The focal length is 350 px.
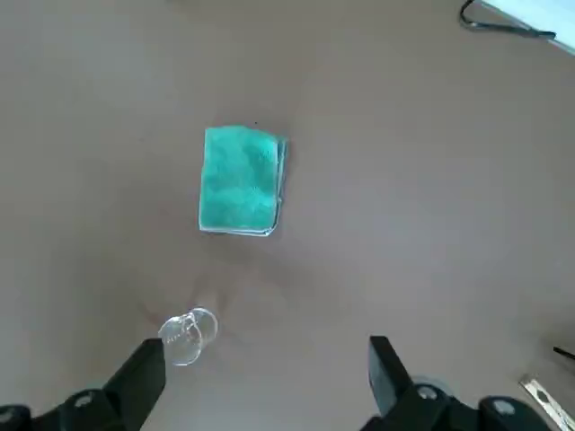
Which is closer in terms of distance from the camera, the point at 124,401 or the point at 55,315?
the point at 124,401

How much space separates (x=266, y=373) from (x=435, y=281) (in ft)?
0.883

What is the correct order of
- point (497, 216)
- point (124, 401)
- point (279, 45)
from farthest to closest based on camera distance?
point (279, 45)
point (497, 216)
point (124, 401)

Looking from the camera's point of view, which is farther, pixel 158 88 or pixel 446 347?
pixel 158 88

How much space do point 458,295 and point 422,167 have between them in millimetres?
180

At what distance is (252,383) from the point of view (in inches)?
19.54

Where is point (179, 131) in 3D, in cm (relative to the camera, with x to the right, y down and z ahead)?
(-16.3, -12.7, 51.6)

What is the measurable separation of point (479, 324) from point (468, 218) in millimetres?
143

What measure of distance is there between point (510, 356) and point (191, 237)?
0.466 m

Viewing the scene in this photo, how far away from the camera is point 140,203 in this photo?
52.1 centimetres

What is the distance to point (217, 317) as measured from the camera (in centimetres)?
50.4

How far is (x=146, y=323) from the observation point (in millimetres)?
516

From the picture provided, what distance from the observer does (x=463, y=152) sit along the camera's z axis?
0.469 m

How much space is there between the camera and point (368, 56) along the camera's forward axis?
1.596ft

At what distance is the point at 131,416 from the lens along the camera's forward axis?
0.111 meters

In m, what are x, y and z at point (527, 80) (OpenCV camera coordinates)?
(0.319, -0.183, 0.461)

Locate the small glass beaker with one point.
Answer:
(187, 336)

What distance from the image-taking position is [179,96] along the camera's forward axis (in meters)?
0.518

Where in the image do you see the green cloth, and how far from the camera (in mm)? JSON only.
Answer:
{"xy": [241, 180], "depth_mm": 488}
